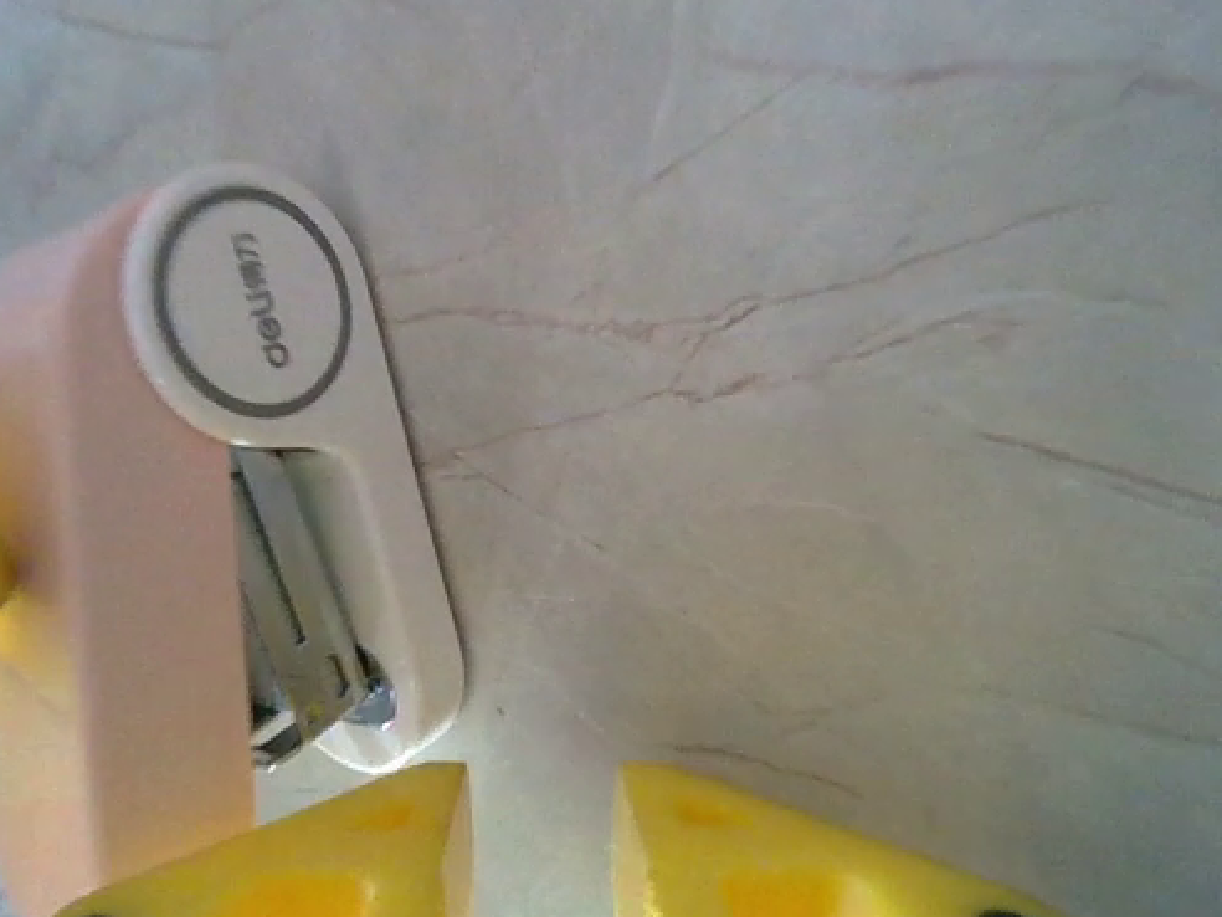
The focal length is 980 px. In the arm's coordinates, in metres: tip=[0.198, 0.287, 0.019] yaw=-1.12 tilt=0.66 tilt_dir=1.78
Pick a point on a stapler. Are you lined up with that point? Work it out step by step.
Stapler: at (190, 456)
Spot straight below the gripper: (593, 763)
Error right in the picture ≈ -0.026 m
Error up in the picture ≈ 0.036 m
Picture right, in the arm's axes = (cos(yaw), sin(yaw)) = (cos(-1.12), sin(-1.12)) = (0.436, -0.900)
Picture up, in the arm's axes = (-sin(yaw), cos(yaw)) = (0.900, 0.436)
Move = error right · picture right + error up · picture up = -0.026 · (0.436, -0.900) + 0.036 · (0.900, 0.436) = (0.021, 0.039) m
Target = tip + move = (0.198, 0.287) + (0.021, 0.039) = (0.219, 0.326) m
Length of the move = √(0.021² + 0.039²) = 0.044 m
Lined up (within 0.02 m)? 0.044 ≥ 0.02, so no
